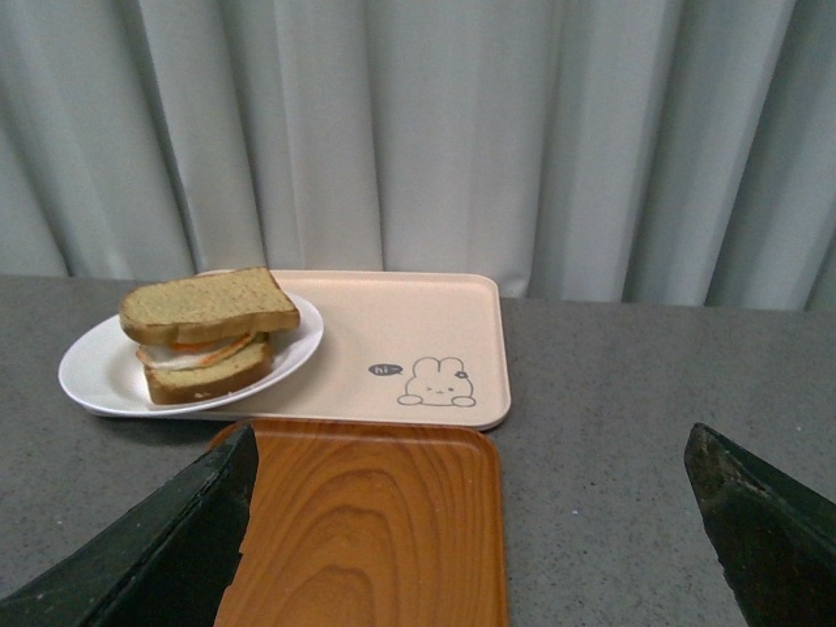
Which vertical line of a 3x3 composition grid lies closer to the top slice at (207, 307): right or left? left
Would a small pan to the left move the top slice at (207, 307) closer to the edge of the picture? no
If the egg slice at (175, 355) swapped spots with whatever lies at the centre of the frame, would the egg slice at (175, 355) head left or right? right
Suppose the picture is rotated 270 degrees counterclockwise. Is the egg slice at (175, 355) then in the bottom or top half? top
